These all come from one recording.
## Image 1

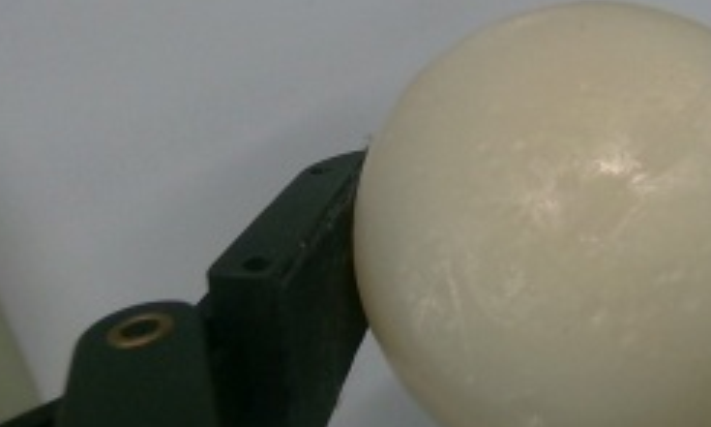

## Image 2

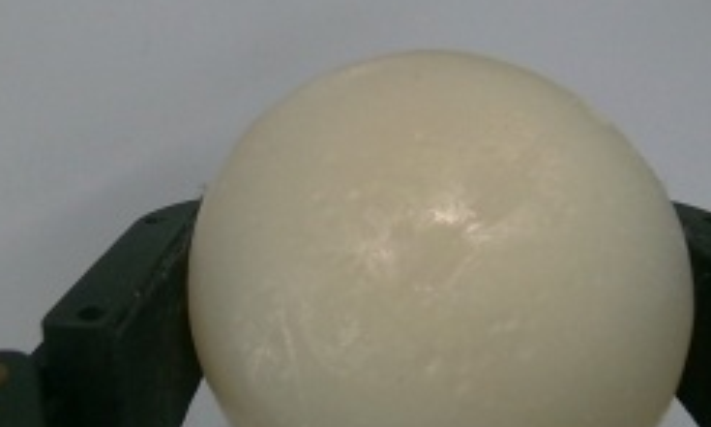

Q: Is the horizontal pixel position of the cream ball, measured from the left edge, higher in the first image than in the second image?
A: yes
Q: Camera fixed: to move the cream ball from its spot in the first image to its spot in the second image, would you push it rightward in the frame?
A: no
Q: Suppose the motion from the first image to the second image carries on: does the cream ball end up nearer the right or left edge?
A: left
